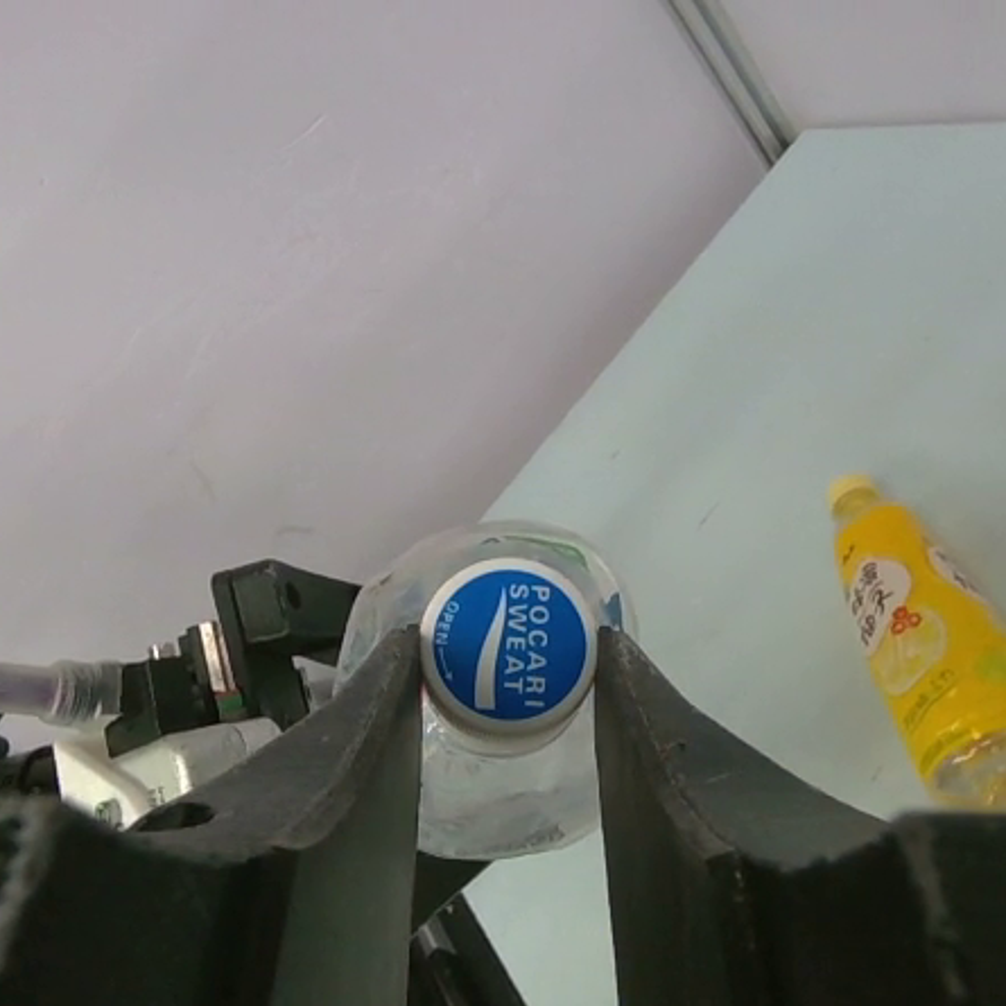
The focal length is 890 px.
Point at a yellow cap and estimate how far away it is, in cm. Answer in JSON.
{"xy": [853, 484], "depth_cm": 53.4}
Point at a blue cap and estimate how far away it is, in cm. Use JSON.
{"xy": [505, 622], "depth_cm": 13.5}
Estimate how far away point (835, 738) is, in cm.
48.9
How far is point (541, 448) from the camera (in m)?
0.860
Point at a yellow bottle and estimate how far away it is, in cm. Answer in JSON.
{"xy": [993, 740], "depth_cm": 36.9}
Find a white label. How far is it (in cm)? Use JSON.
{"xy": [878, 588], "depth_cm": 45.4}
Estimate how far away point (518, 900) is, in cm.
57.4
